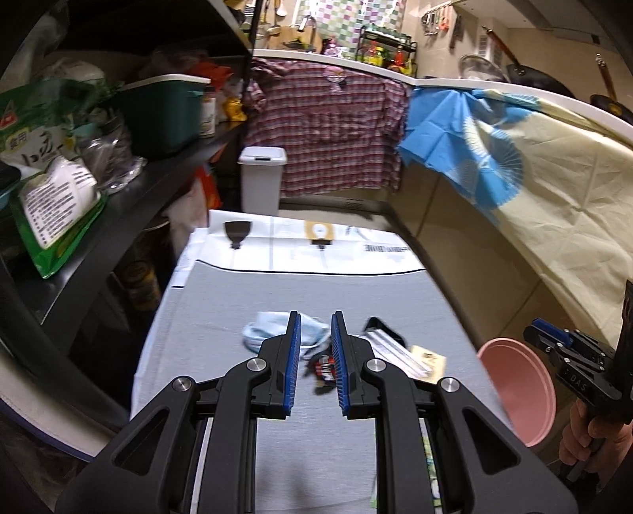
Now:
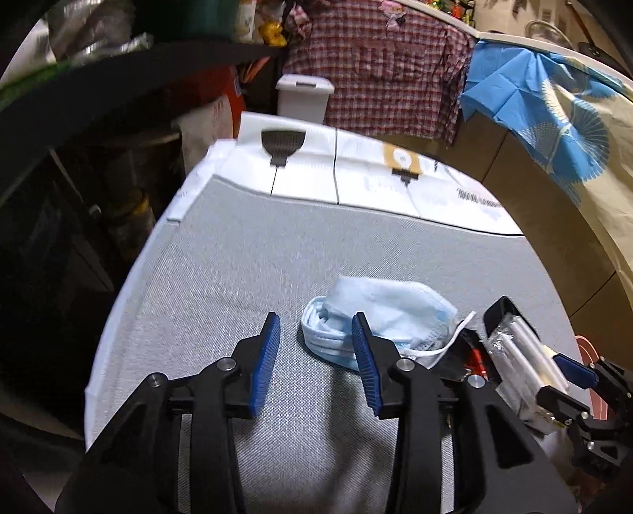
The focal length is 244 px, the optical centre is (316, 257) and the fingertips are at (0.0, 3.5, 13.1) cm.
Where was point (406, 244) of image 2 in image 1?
[311, 293]
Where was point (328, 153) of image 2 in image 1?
[267, 236]
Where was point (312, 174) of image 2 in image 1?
[256, 252]
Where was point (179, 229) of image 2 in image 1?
[181, 292]
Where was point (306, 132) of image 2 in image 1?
[252, 222]
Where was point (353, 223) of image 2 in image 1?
[278, 283]
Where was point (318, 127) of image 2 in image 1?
[261, 216]
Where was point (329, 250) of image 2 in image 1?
[262, 300]
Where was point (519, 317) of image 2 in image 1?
[381, 329]
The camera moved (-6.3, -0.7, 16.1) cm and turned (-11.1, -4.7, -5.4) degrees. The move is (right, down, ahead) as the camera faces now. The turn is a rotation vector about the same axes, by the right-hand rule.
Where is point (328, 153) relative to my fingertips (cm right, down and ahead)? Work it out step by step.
Same point in image 1: (267, 236)
Lens distortion: too large to triangulate
Depth by eye: about 28.1 cm
Right of the camera: about 1.4 cm
Down from the camera: about -12.9 cm
From the fingertips = (right, down, depth) - fingertips = (1.4, -12.9, 28.1) - (0.0, 3.5, 13.1) = (1.4, -16.4, 15.0) cm
Would the fingertips close on that exact spot? no
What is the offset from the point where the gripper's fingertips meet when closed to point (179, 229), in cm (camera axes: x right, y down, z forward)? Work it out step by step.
Same point in image 1: (181, 292)
Lens distortion: too large to triangulate
Depth by eye: about 16.2 cm
Right of the camera: about -10.4 cm
Down from the camera: about -2.1 cm
From the fingertips = (right, down, depth) - fingertips = (-10.4, -2.1, 16.2) - (0.0, 3.5, 13.1) = (-10.4, -5.6, 3.1) cm
Would the fingertips close on that exact spot? no
